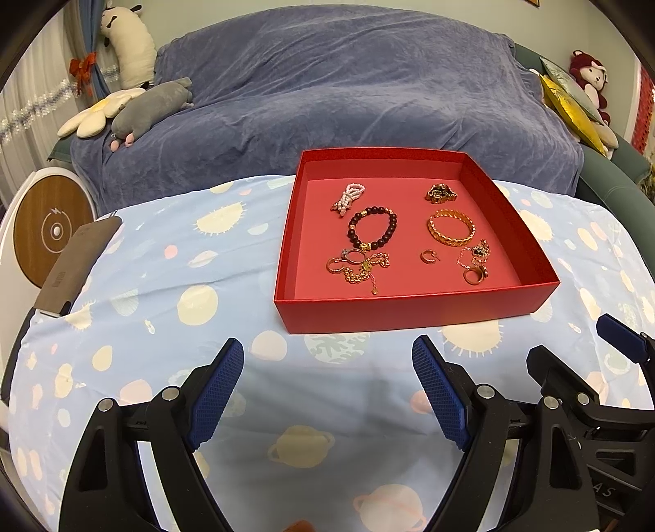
deeper of point 261,467 and the blue-covered sofa at 328,90 - the blue-covered sofa at 328,90
the red tray at 414,312 distance to camera - 6.9 inches
distance from camera to the dark brooch at 440,193 - 11.6 inches
